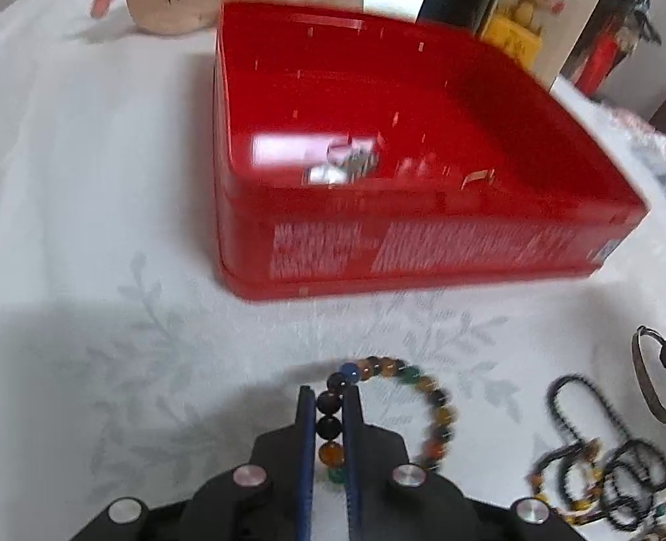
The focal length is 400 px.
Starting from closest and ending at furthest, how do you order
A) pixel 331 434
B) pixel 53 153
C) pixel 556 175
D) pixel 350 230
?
1. pixel 331 434
2. pixel 350 230
3. pixel 53 153
4. pixel 556 175

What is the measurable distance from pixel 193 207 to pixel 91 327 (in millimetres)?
82

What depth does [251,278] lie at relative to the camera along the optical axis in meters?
0.161

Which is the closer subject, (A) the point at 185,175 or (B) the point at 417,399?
(B) the point at 417,399

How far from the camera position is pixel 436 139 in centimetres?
29.8

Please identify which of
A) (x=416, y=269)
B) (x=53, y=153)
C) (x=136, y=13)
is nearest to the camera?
(x=416, y=269)

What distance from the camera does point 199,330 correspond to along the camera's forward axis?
6.28 inches

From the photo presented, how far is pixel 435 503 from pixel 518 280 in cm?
17.9

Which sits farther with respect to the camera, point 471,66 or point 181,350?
point 471,66

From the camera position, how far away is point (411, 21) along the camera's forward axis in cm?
29.5

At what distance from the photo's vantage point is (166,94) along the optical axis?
26.1cm

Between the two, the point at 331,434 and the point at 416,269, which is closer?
the point at 331,434

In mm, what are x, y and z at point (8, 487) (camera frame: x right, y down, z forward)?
(-126, 80, 99)

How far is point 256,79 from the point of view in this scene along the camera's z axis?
299 mm

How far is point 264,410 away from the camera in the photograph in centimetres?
14.6

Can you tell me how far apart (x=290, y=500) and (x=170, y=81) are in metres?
0.309

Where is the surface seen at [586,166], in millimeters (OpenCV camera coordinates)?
(184, -80, 244)

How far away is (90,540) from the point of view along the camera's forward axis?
49mm

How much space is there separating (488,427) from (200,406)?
12.3cm

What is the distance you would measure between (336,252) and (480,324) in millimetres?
89

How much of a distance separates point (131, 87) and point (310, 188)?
0.234 meters

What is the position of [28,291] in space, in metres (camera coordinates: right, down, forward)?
(-0.144, 0.007, 0.150)

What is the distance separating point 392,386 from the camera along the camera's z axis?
0.163m
